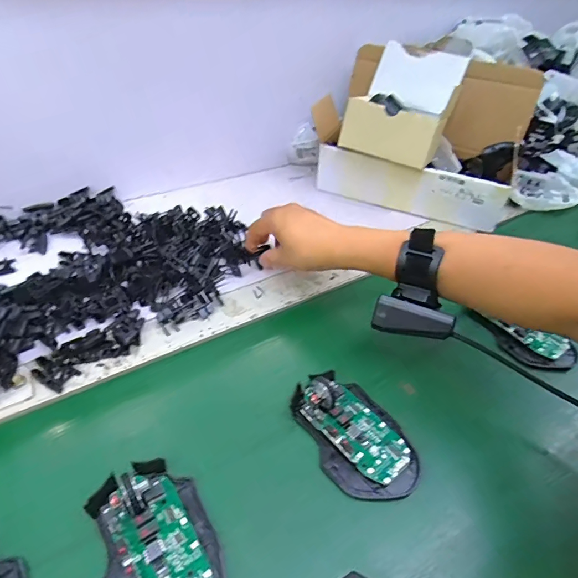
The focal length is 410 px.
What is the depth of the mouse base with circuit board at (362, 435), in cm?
33.1
